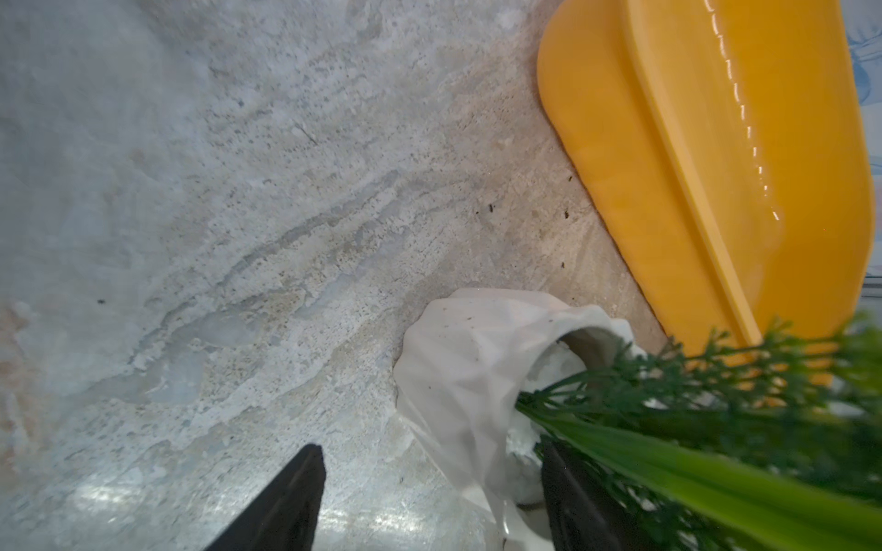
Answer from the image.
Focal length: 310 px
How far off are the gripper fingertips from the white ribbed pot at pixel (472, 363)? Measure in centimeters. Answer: 2.9 cm.
